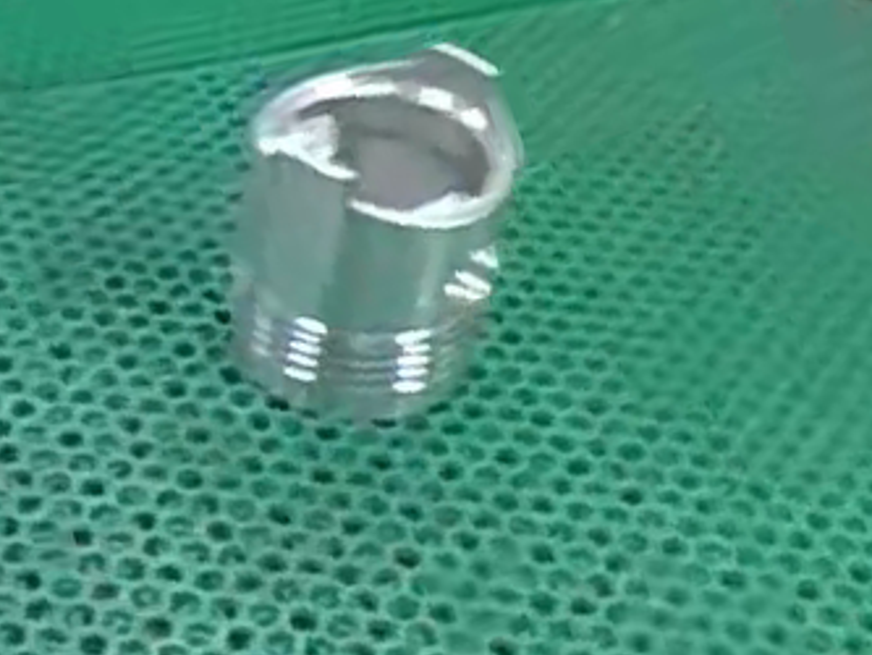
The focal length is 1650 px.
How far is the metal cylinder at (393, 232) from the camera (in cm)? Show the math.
Opposite edges: (379, 61), (379, 422)
Physical size ≈ 12.0 cm
Apparent size = 422 − 61 = 361 px
Distance from the camera = focal length × physical size ÷ apparent size = 1650 × 12.0 ÷ 361 = 54.8 cm
